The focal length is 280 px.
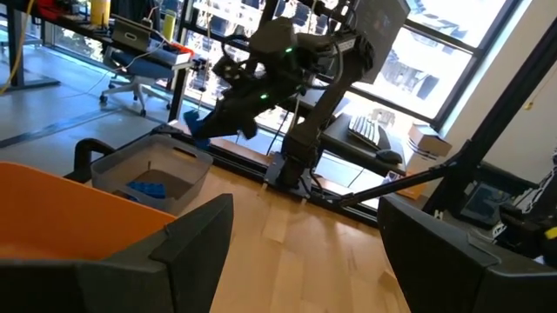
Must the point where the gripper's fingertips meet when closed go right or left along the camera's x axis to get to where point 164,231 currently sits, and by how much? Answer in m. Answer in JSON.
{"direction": "left", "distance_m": 0.040}

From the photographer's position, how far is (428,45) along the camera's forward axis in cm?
326.3

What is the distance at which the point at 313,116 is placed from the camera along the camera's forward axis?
0.71 metres

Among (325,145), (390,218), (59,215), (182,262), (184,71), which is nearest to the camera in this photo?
(182,262)

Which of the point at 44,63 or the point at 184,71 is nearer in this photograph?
the point at 184,71

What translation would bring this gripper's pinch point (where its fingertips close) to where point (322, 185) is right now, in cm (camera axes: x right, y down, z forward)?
(10.8, 5.6, 69.6)

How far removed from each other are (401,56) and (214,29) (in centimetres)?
223.2

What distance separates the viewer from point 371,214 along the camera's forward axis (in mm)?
768

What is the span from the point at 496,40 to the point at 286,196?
3.55 metres

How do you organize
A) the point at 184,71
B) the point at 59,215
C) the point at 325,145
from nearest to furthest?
1. the point at 59,215
2. the point at 325,145
3. the point at 184,71

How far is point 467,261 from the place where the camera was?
0.201 feet

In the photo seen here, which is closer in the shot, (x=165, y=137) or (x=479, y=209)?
(x=165, y=137)

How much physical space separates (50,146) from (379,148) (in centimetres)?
210.6

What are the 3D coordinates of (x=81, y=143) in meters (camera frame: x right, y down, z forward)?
(-0.406, -0.031, 0.567)

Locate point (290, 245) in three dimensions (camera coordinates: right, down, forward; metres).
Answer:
(0.018, 0.175, 0.570)

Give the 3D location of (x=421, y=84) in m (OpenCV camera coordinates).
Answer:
(1.717, -0.912, 3.421)

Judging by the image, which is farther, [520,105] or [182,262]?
[520,105]

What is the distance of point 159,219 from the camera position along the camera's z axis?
0.35m

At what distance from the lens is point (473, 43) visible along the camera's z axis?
3.19m

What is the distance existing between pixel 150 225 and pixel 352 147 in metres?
0.86

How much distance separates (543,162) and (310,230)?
3.64m

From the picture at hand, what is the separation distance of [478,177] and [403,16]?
284.6cm

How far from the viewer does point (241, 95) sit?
46.1 cm

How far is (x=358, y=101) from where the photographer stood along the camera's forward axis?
3.54 m

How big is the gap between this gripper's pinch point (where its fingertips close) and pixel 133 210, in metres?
0.31

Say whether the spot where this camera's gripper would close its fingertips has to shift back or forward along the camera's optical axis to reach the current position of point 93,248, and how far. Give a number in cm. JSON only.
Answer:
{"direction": "forward", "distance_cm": 25.8}

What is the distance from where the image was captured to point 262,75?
1.517 ft
